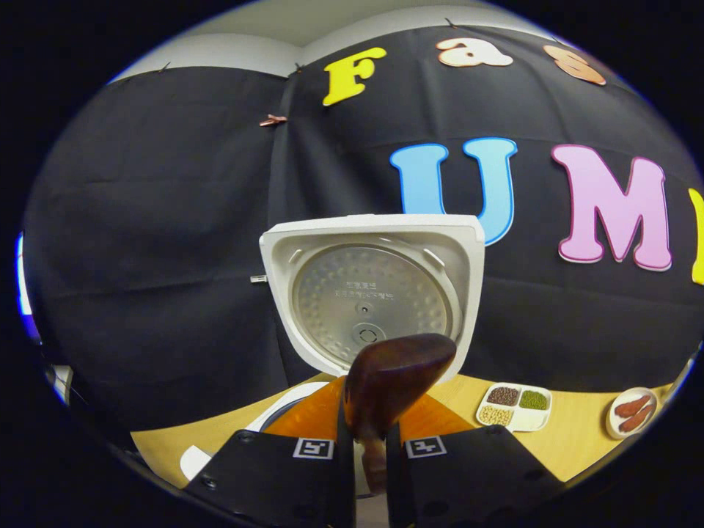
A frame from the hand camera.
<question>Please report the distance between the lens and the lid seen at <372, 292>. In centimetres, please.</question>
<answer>22.5 cm.</answer>
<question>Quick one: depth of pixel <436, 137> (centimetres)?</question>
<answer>51.5 cm.</answer>
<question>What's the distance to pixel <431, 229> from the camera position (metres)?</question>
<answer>0.178 m.</answer>
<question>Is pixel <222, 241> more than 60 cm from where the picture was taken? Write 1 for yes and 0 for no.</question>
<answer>1</answer>
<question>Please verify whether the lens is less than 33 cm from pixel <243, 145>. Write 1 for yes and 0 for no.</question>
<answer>0</answer>
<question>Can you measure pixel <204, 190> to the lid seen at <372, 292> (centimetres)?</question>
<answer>74.2 cm.</answer>
